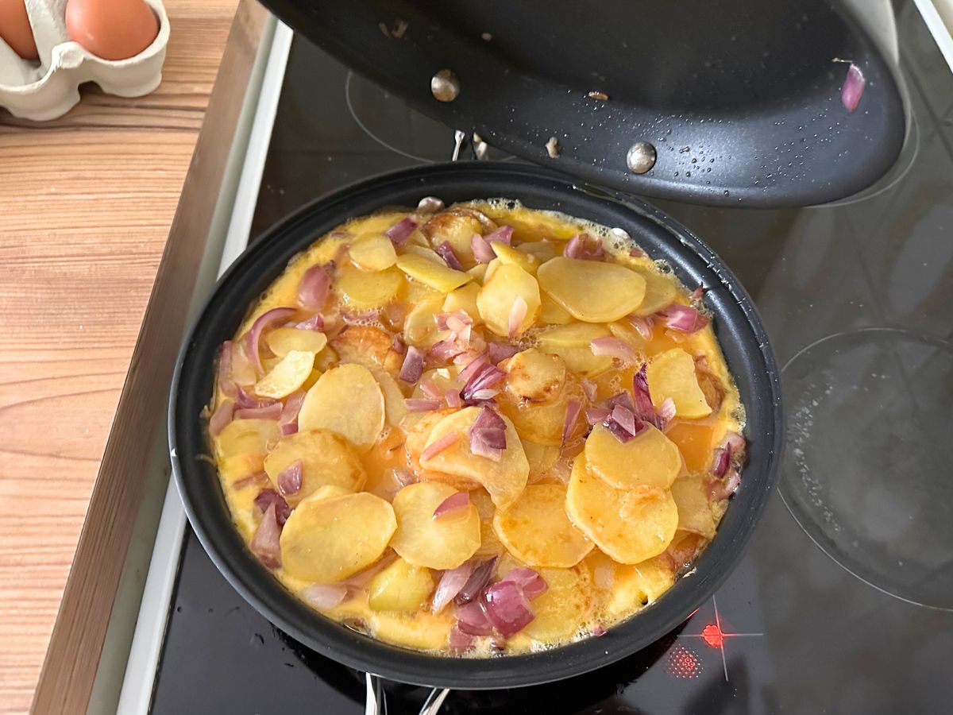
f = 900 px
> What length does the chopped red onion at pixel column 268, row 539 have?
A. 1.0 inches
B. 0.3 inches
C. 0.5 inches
A
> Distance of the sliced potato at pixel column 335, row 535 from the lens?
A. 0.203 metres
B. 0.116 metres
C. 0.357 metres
C
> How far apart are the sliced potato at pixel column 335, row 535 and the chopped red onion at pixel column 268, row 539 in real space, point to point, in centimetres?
2.8 centimetres.
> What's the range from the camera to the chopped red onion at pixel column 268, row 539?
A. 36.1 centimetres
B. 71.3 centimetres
A
